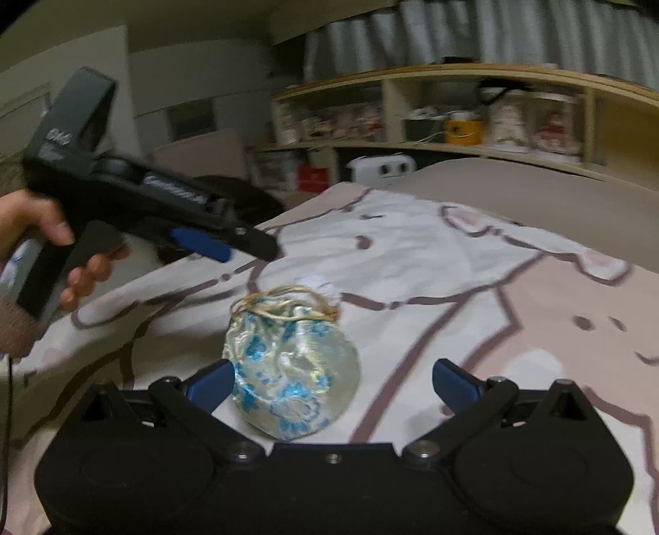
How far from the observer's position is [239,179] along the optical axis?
1.109 meters

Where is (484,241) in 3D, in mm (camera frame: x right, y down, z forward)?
(192, -58, 364)

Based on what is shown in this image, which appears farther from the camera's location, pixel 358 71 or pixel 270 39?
pixel 270 39

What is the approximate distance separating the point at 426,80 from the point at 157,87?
176.1 cm

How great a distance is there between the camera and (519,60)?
2.505 ft

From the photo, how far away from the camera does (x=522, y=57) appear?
2.461ft

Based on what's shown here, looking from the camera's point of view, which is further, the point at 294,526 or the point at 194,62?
the point at 194,62

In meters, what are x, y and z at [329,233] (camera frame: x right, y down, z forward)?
(-0.010, -0.069, 0.408)

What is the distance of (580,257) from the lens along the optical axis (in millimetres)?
298

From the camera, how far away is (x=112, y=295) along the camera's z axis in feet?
1.016

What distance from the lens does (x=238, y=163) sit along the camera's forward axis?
1.636 meters

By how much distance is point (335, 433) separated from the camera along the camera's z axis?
0.587ft

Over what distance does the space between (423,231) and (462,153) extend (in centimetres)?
69.6

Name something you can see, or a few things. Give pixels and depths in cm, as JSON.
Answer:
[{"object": "small drawstring pouch", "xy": [290, 371], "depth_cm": 18.7}, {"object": "cartoon-print blanket", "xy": [453, 272], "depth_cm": 31.7}]

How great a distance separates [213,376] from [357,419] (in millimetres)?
113

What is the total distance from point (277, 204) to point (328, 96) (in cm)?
71.1

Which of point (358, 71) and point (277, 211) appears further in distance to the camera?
point (358, 71)

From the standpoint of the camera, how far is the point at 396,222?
1.398ft
